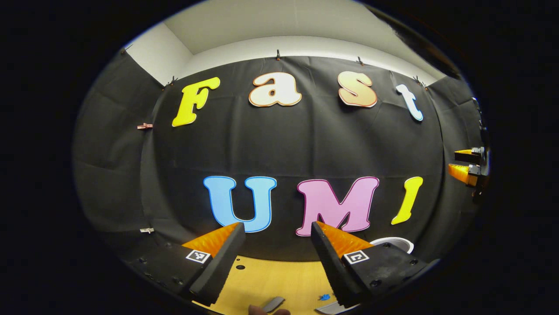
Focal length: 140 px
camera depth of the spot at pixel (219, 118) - 567 millimeters.
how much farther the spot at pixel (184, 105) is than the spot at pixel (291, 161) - 91 millimeters.
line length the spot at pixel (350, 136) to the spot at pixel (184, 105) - 866 millimeters.
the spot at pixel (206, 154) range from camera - 563 millimeters.
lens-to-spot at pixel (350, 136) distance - 496 millimeters.
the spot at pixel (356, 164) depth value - 488 millimeters.
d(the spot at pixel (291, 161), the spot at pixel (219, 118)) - 389 millimeters.
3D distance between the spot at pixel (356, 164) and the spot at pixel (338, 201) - 178 millimeters.
